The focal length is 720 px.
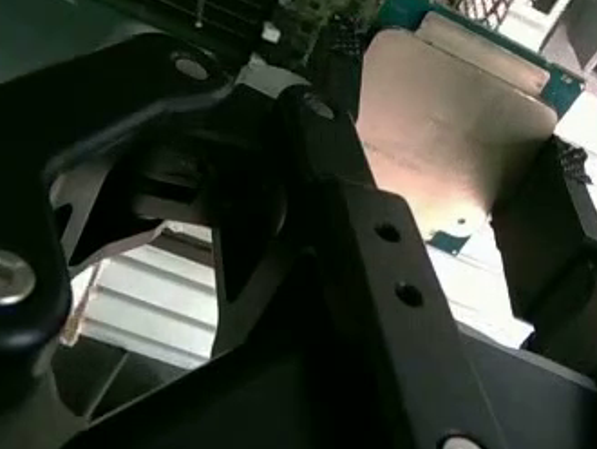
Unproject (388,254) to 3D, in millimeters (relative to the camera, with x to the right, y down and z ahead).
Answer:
(10, 3, 82)

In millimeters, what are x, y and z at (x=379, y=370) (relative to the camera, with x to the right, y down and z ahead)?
(8, 14, 69)

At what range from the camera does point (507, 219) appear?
151 millimetres

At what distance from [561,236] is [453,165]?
0.099 ft

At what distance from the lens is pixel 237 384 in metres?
0.071

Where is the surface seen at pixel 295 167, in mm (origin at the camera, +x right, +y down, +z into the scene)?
(0, -8, 98)

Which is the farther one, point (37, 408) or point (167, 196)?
point (167, 196)

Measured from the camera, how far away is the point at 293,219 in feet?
0.310

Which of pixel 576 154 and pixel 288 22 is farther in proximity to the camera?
pixel 288 22

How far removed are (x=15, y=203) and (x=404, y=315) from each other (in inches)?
1.59

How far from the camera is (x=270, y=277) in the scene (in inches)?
3.81

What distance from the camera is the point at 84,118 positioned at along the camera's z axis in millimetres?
88

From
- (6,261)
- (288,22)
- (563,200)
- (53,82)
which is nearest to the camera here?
(6,261)

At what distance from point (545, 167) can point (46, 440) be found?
10.8 cm

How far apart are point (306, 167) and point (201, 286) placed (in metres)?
0.480

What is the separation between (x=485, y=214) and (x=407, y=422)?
0.327 ft

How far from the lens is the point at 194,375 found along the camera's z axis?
0.071m

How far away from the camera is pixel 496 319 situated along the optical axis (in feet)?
1.805

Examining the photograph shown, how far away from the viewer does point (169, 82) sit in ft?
0.332

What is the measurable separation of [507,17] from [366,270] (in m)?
0.173

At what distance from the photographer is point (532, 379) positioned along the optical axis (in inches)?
3.34

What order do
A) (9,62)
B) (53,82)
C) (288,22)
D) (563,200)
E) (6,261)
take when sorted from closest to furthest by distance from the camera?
(6,261)
(53,82)
(563,200)
(9,62)
(288,22)

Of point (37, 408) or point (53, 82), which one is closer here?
point (37, 408)
